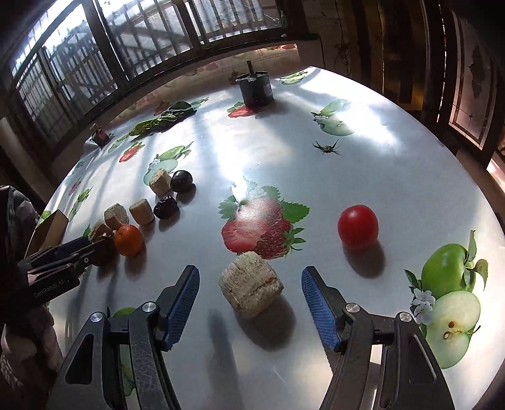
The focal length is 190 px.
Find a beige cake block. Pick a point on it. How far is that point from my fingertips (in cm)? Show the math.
Where the fingertips would meet: pixel (251, 271), depth ≈ 12.9 cm
Beige cake block: pixel (251, 289), depth ≈ 9.9 cm
Ahead = object depth − fingertip depth = 9.9 − 12.9 = -3.0 cm
Right of the fingertips ≈ 0.0 cm
Down from the fingertips ≈ 0.1 cm
Straight-line distance = √(ahead² + right² + down²) = √((-3.0)² + 0.0² + 0.1²) = 3.0 cm
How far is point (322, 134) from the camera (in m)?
0.213
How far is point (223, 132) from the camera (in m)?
0.276
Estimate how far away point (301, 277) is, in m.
0.124
